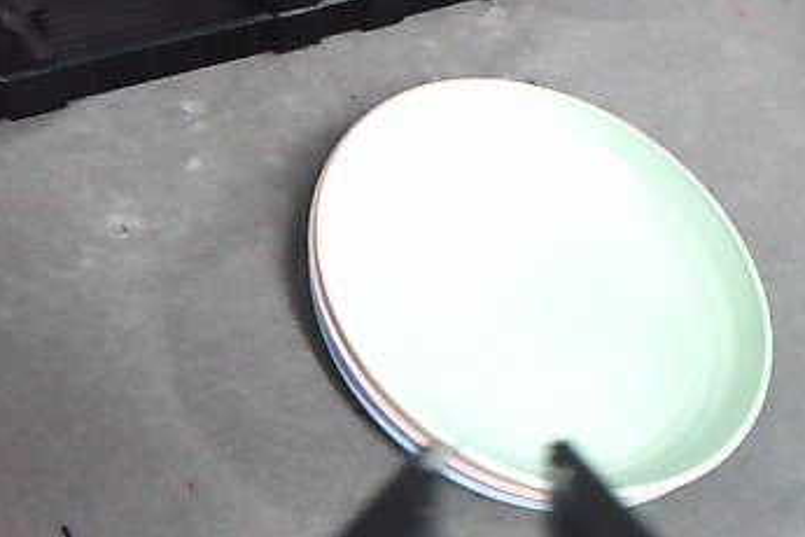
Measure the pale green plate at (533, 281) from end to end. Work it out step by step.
Physical size ≈ 20.5 cm
Edge pixels: (329, 156), (742, 438)
Apparent size = √((742 - 329)² + (438 - 156)²) = 500 px
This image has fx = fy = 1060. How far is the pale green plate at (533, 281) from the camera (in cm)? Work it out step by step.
Distance = focal length · physical size / apparent size = 1060 · 20.5 / 500 = 43.5 cm
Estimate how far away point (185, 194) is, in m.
0.447
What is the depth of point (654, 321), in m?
0.479
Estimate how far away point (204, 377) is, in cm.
40.8
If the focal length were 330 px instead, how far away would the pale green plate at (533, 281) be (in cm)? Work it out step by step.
Distance = focal length · physical size / apparent size = 330 · 20.5 / 500 = 13.5 cm
